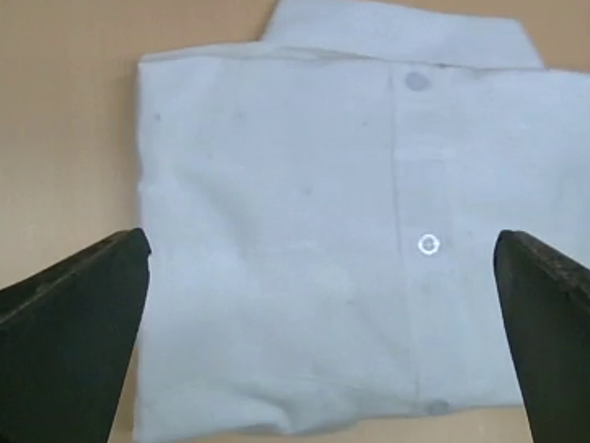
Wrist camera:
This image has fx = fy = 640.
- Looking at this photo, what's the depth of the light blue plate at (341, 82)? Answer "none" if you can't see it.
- none
